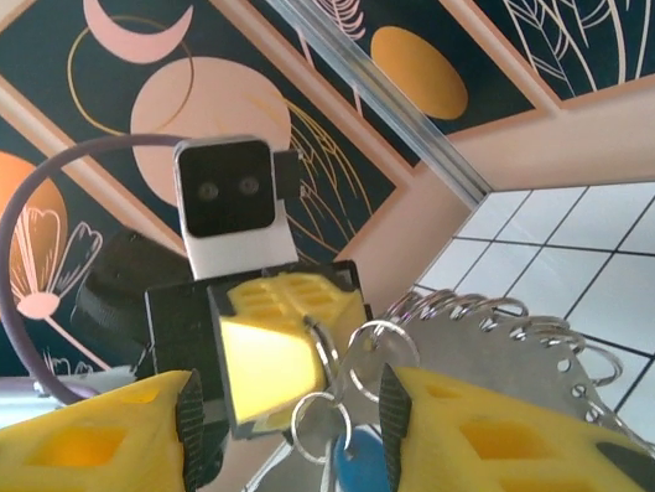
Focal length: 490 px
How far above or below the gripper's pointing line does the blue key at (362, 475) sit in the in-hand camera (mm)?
down: 49mm
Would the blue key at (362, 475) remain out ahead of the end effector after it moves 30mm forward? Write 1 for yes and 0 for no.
0
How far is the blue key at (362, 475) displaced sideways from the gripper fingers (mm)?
right: 20mm
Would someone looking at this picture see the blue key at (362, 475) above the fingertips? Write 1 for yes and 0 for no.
0
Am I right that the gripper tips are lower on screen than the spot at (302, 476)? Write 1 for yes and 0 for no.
0
